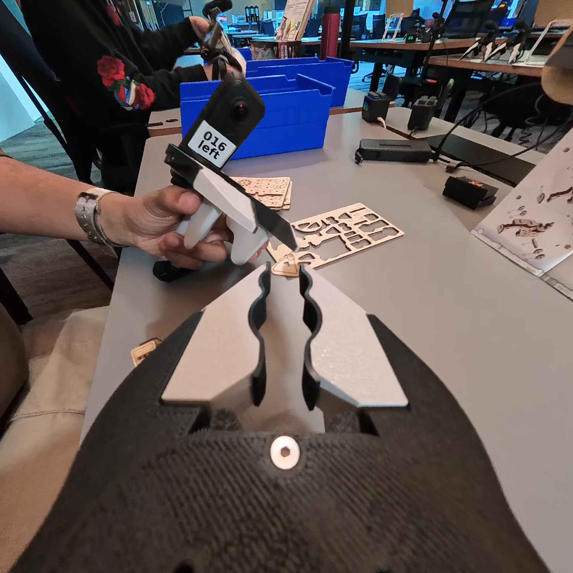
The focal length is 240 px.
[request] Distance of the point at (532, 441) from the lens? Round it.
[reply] roughly 6 in
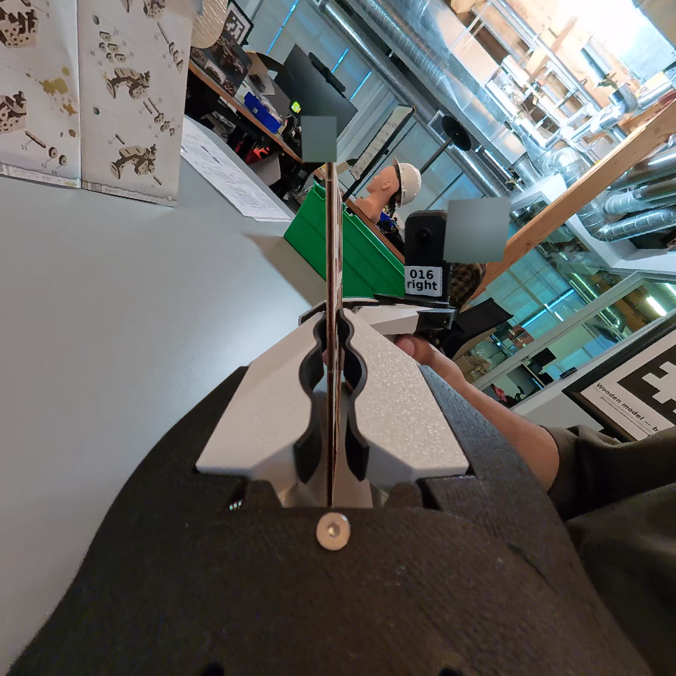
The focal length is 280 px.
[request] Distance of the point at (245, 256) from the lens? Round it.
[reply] roughly 13 in
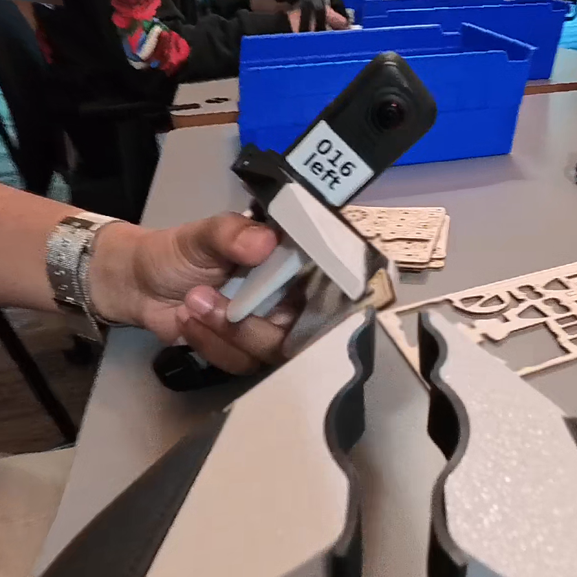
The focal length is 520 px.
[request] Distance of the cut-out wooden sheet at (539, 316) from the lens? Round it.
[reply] roughly 12 in
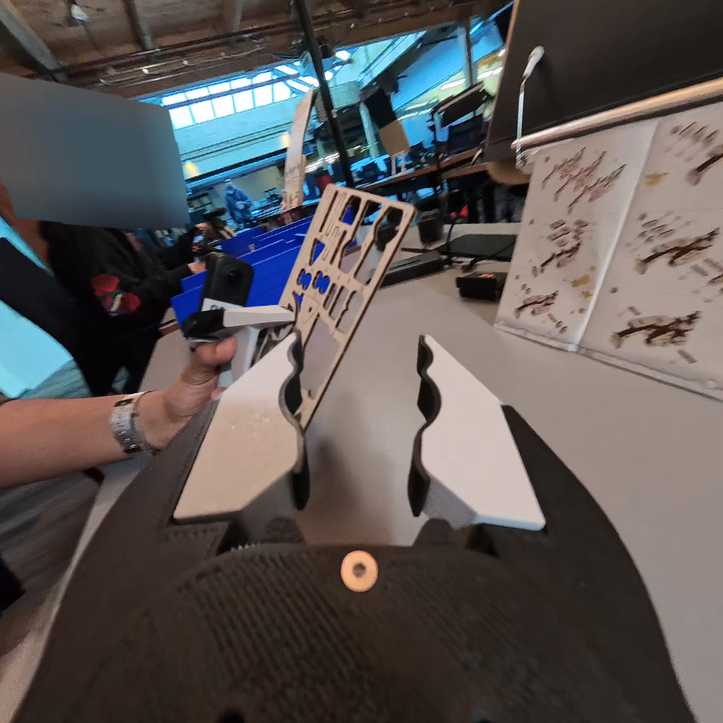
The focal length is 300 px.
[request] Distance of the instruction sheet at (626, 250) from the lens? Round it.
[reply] roughly 9 in
